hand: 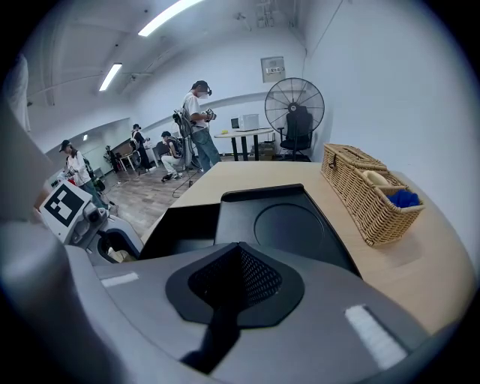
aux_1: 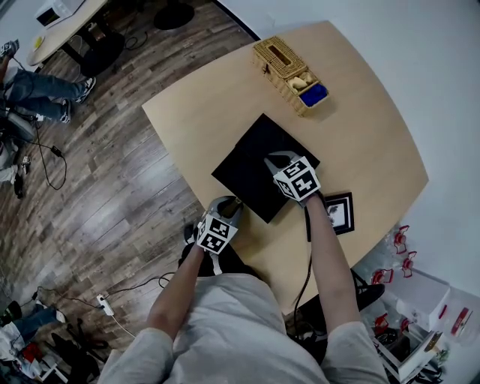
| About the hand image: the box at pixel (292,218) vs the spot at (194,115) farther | The spot at (194,115) |
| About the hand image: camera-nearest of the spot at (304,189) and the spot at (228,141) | The spot at (304,189) |
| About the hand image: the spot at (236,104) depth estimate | 219 cm |
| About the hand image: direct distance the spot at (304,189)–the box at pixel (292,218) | 6 cm |
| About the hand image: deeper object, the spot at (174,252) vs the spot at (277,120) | The spot at (277,120) |
